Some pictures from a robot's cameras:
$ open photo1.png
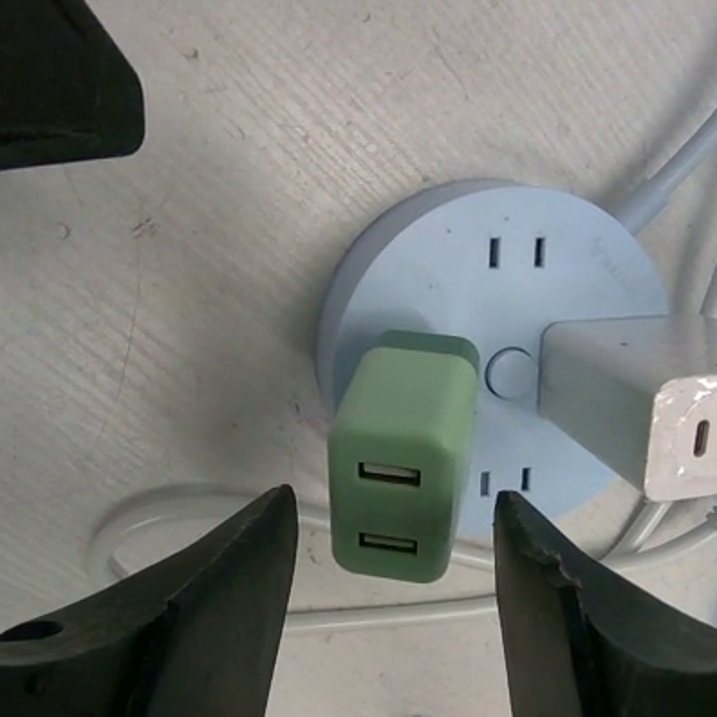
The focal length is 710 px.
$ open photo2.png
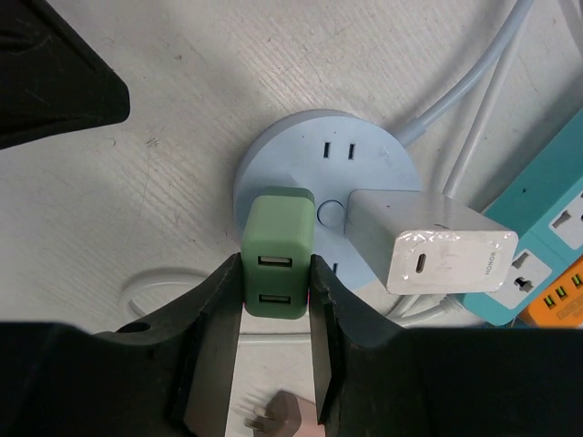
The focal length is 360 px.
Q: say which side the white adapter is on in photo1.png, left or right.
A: right
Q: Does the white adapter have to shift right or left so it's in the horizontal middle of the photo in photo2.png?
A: left
